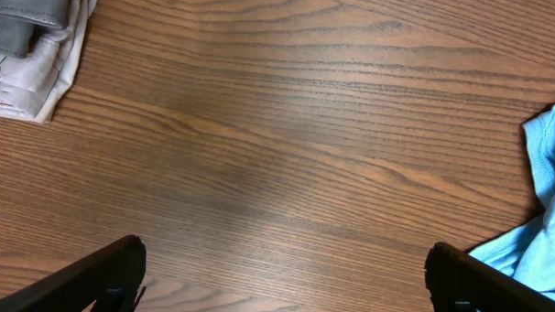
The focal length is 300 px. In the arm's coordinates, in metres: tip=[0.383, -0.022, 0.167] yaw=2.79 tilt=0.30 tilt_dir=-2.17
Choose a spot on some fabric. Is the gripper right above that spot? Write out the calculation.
Fabric: at (534, 253)
Going straight down, the gripper lands at: (272, 153)
Offset right in the picture ≈ 0.255 m
Offset up in the picture ≈ -0.098 m
Picture right, in the arm's axes = (cos(yaw), sin(yaw)) = (cos(2.79), sin(2.79)) = (-0.939, 0.344)
Picture up, in the arm's axes = (-sin(yaw), cos(yaw)) = (-0.344, -0.939)
Move = offset right * picture right + offset up * picture up = 0.255 * (-0.939, 0.344) + (-0.098) * (-0.344, -0.939) = (-0.206, 0.180) m
New position = tip + move = (0.383, -0.022) + (-0.206, 0.180) = (0.177, 0.158) m
Distance to move = sqrt((-0.206)^2 + 0.180^2) = 0.274 m
Lined up (within 0.02 m)? 0.274 >= 0.02, so no
